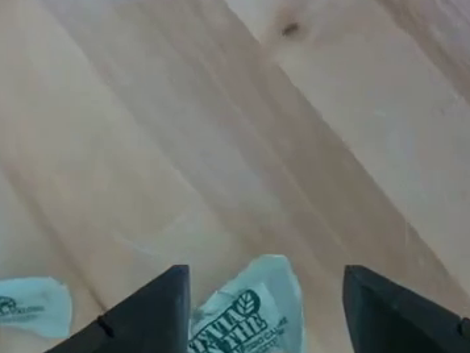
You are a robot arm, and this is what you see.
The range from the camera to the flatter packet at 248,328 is 0.124 m.
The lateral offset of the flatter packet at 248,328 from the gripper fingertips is 0.007 m to the left.
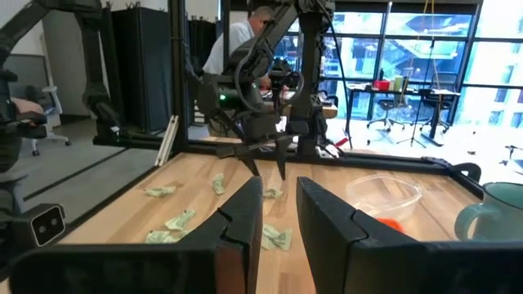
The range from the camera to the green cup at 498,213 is 0.347 m.
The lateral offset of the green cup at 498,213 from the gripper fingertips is 0.304 m to the right.
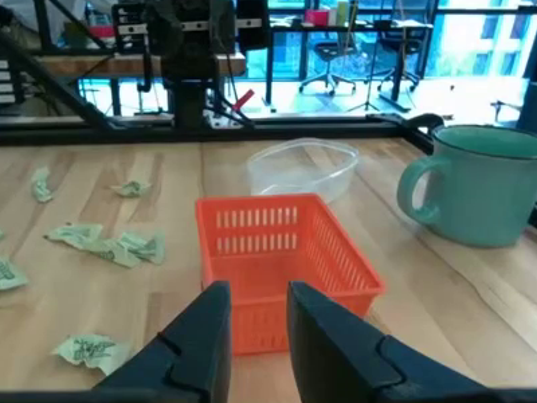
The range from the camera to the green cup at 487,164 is 0.385 m.
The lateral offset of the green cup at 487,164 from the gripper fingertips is 0.220 m to the right.
